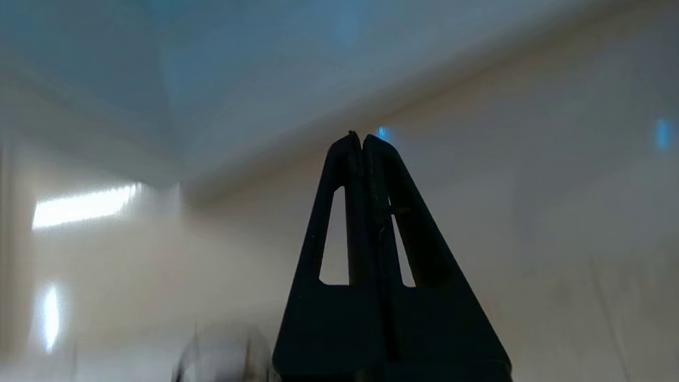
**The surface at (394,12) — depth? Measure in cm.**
Looks like 22.2 cm.

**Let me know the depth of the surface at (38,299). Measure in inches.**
The camera is 10.0 in from the surface at (38,299).

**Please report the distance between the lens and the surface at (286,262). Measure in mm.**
246 mm.

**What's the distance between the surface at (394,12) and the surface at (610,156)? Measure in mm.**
It's about 137 mm.

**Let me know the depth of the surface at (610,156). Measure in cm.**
Its depth is about 24.1 cm.

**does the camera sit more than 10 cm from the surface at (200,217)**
yes

